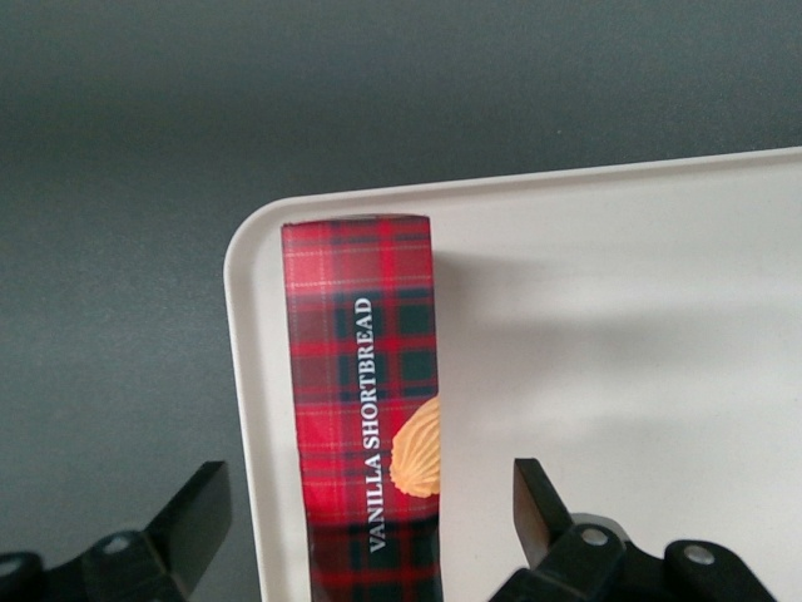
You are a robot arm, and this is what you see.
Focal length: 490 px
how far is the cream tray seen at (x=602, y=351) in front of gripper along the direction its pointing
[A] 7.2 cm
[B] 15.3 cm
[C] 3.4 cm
A
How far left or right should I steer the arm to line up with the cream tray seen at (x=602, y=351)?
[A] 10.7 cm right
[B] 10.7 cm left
A
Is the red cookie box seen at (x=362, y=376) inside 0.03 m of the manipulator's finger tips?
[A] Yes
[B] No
B
